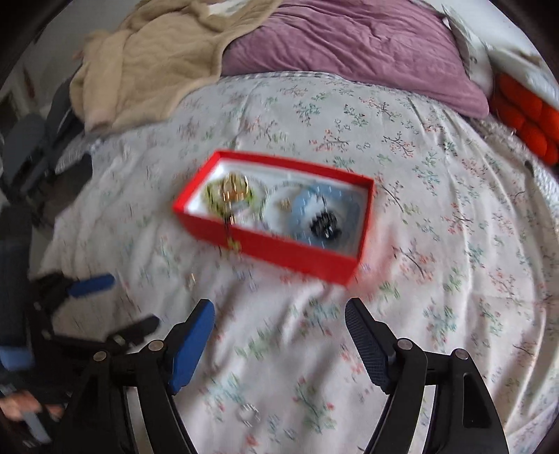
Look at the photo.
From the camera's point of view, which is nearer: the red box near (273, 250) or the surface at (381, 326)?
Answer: the surface at (381, 326)
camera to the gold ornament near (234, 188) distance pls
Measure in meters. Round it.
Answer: 0.21 m
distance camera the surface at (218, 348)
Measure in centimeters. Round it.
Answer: 17 cm
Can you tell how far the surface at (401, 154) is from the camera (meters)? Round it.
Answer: 0.27 m
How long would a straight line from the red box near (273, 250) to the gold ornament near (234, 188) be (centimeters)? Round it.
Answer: 8 cm
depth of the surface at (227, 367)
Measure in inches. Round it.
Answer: 6 in
